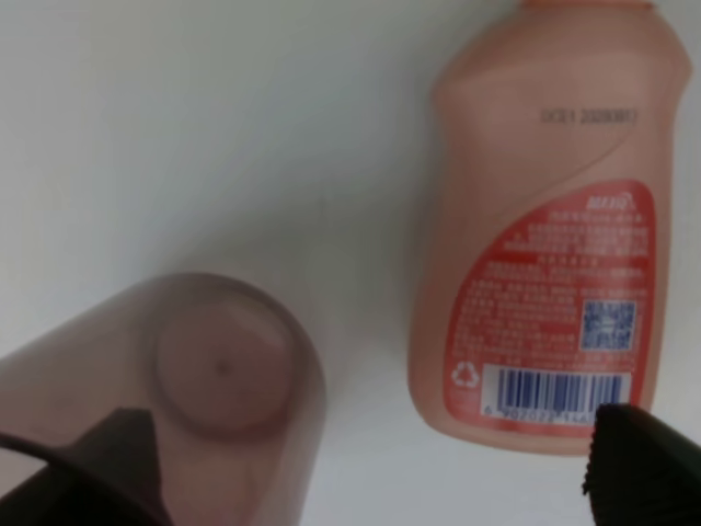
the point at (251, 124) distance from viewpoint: 16.6 centimetres
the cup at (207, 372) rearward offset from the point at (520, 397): 4.3 centimetres
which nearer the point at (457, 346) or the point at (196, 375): the point at (457, 346)
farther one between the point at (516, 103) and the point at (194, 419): the point at (194, 419)
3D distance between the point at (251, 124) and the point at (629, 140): 8.8 centimetres
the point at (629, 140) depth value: 12.8 centimetres
